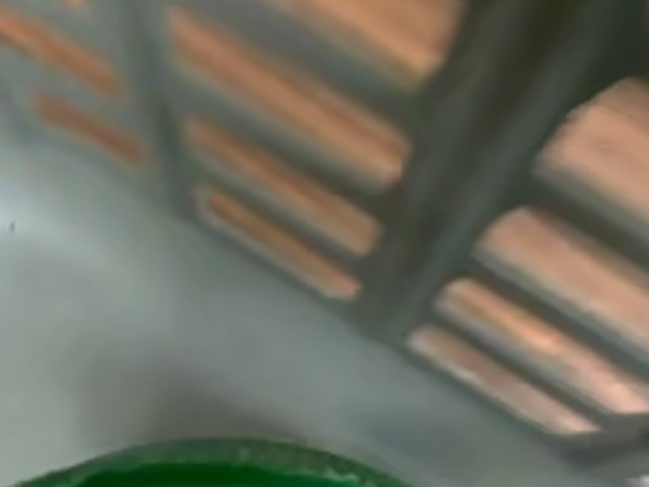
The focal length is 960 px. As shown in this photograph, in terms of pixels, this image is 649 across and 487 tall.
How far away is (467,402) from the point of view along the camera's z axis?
14.3 centimetres

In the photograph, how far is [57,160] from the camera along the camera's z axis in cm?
15.4

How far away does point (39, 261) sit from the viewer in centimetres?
15.3

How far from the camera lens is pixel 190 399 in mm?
150

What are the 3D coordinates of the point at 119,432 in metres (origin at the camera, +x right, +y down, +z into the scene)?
(-0.033, 0.030, 0.150)

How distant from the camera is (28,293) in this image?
0.498 ft

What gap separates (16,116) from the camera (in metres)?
0.149

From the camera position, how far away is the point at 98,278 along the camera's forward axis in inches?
6.01

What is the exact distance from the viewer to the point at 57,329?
0.151 m

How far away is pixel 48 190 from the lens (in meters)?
0.155
